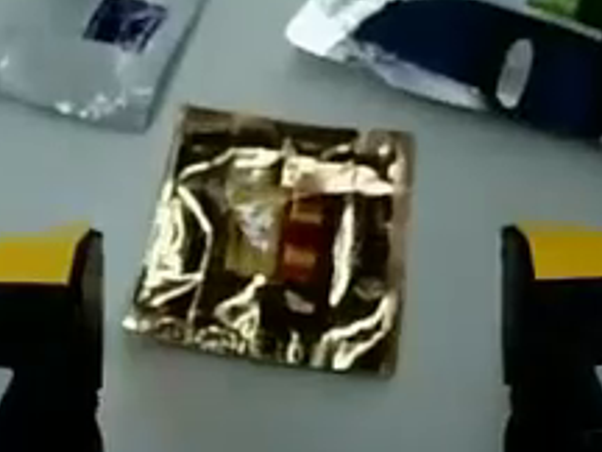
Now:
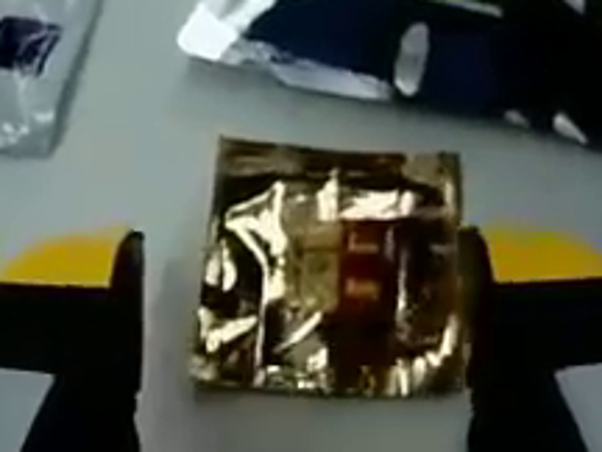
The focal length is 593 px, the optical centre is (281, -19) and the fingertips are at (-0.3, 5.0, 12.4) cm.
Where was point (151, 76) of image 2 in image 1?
[256, 64]
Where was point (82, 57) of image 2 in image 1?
[186, 39]
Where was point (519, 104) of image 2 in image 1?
out of view
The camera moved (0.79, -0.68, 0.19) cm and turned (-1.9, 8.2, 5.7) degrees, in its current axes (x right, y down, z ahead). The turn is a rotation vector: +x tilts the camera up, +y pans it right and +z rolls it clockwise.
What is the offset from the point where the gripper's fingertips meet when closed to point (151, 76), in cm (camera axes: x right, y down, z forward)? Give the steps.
Match in image 1: (256, 64)
Lens distortion: too large to triangulate
Depth ≈ 16.7 cm
Right of the camera = (x - centre x) * depth / focal length = (151 - 281) * 16.7 / 593 = -3.7 cm
Down from the camera = (y - centre y) * depth / focal length = (76 - (-19)) * 16.7 / 593 = 2.7 cm
Offset = (right, down, depth) - fingertips = (-3.7, 2.7, 16.7) - (-0.3, 5.0, 12.4) = (-3.4, -2.3, 4.3) cm
Between the fingers? no
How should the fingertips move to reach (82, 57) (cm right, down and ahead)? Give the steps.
Match in image 1: (186, 39)
Lens distortion: too large to triangulate
Depth ≈ 17.2 cm
Right of the camera ≈ -6.1 cm
Down from the camera ≈ 2.3 cm
Offset = (right, down, depth) - fingertips = (-6.1, 2.3, 17.2) - (-0.3, 5.0, 12.4) = (-5.8, -2.7, 4.8) cm
Between the fingers? no
